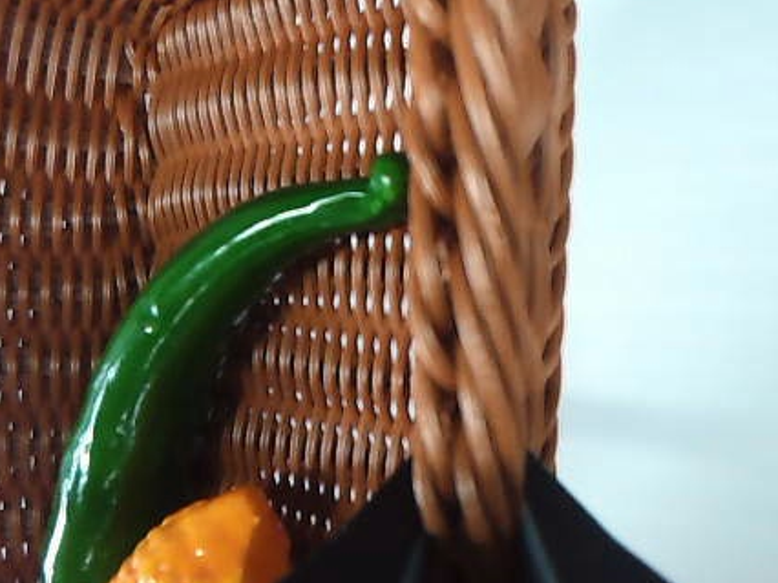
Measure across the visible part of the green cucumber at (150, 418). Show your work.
Real size ≈ 11.3 cm
Edge pixels: (42, 563), (327, 183)
Apparent size = sqrt((327 - 42)^2 + (563 - 183)^2) = 475 px
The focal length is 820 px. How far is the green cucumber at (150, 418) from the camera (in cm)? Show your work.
Distance = focal length * real size / apparent size = 820 * 11.3 / 475 = 19.5 cm
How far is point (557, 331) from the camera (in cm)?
12.7
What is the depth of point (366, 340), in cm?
18.8
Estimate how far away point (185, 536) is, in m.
0.181
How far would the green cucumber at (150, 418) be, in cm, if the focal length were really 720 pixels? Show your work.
Distance = focal length * real size / apparent size = 720 * 11.3 / 475 = 17.1 cm
